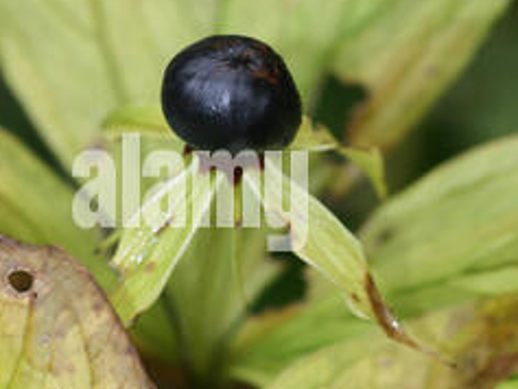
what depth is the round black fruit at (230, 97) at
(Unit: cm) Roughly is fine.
15 centimetres
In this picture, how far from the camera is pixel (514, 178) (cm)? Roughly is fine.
19 centimetres
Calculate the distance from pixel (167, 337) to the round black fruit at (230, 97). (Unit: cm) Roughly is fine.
5 centimetres
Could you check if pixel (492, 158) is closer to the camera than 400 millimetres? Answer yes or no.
yes
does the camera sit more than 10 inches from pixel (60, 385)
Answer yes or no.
no
